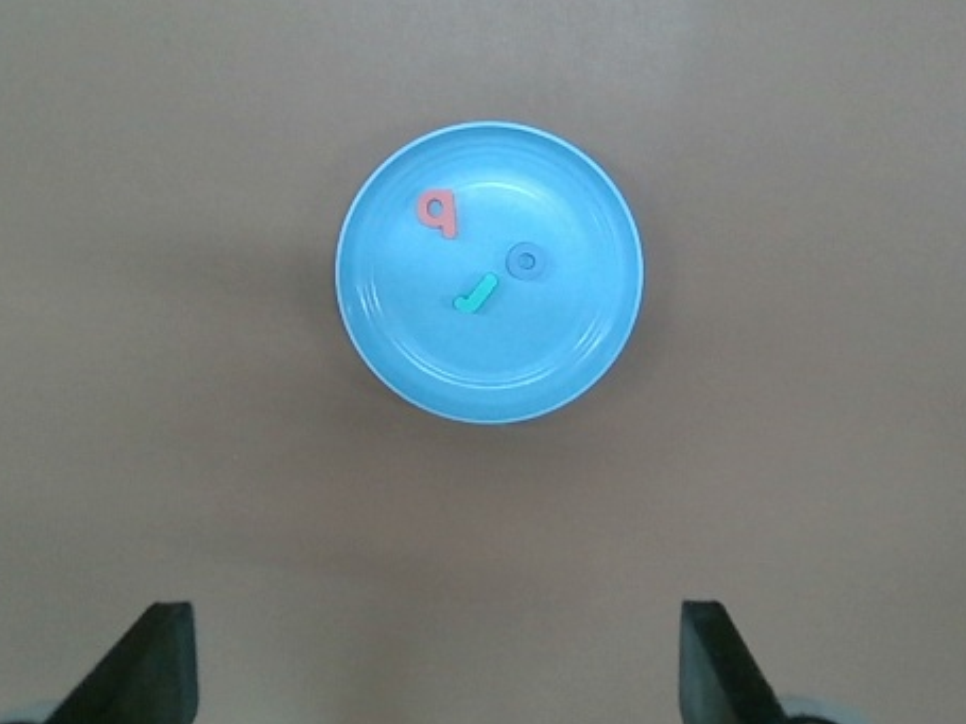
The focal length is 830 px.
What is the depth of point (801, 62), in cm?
52.6
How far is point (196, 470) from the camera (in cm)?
58.2
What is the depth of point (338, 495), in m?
0.588
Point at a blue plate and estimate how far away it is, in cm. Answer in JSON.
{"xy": [489, 257], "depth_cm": 54.8}
